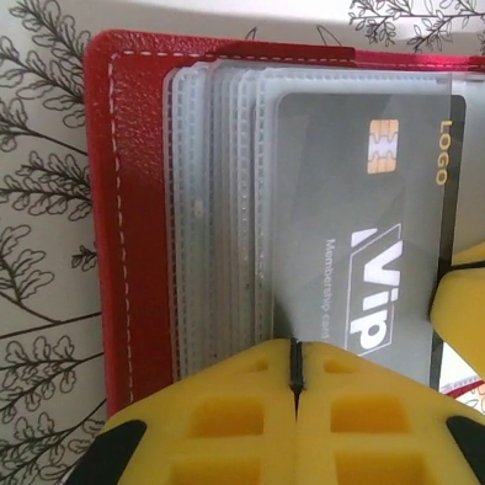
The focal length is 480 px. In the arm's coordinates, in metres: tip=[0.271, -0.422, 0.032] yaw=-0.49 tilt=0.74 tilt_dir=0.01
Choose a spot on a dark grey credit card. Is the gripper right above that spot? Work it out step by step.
Dark grey credit card: pixel (368, 161)
Spot straight below the gripper: (249, 339)
Offset right in the picture ≈ 0.015 m
Offset up in the picture ≈ 0.040 m
Picture right, in the arm's axes = (cos(yaw), sin(yaw)) = (cos(-0.49), sin(-0.49)) = (0.882, -0.471)
Picture up, in the arm's axes = (-sin(yaw), cos(yaw)) = (0.471, 0.882)
Move = offset right × picture right + offset up × picture up = 0.015 × (0.882, -0.471) + 0.040 × (0.471, 0.882) = (0.032, 0.028) m
Target = tip + move = (0.271, -0.422) + (0.032, 0.028) = (0.303, -0.394) m
Length of the move = √(0.032² + 0.028²) = 0.043 m
Lined up (within 0.02 m)? 0.043 ≥ 0.02, so no
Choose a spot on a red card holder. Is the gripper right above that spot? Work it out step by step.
Red card holder: pixel (127, 63)
Spot straight below the gripper: (249, 339)
Offset right in the picture ≈ -0.027 m
Offset up in the picture ≈ 0.057 m
Picture right, in the arm's axes = (cos(yaw), sin(yaw)) = (cos(-0.49), sin(-0.49)) = (0.882, -0.471)
Picture up, in the arm's axes = (-sin(yaw), cos(yaw)) = (0.471, 0.882)
Move = offset right × picture right + offset up × picture up = -0.027 × (0.882, -0.471) + 0.057 × (0.471, 0.882) = (0.003, 0.063) m
Target = tip + move = (0.271, -0.422) + (0.003, 0.063) = (0.274, -0.359) m
Length of the move = √(0.003² + 0.063²) = 0.063 m
Lined up (within 0.02 m)? 0.063 ≥ 0.02, so no
